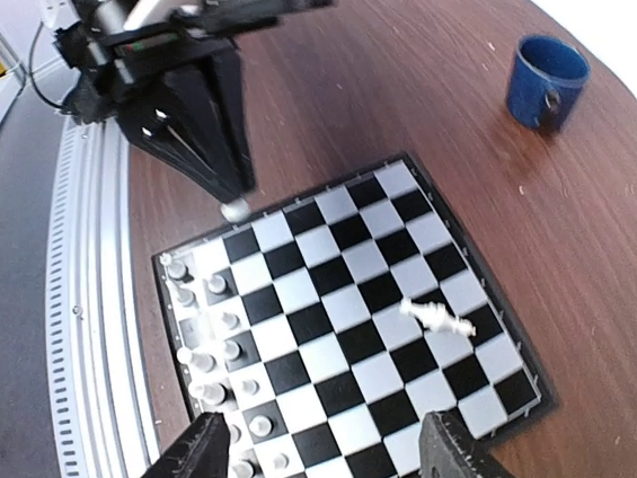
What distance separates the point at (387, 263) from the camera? 32.5 centimeters
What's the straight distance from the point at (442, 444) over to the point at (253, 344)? 24.3 centimeters
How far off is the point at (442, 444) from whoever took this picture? 8.3 centimeters
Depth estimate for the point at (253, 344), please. 30.8 centimeters
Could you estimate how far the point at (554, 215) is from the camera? 33.9 centimeters
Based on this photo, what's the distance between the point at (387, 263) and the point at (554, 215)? 18.6 centimeters
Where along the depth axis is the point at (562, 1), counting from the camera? 48.4 centimeters
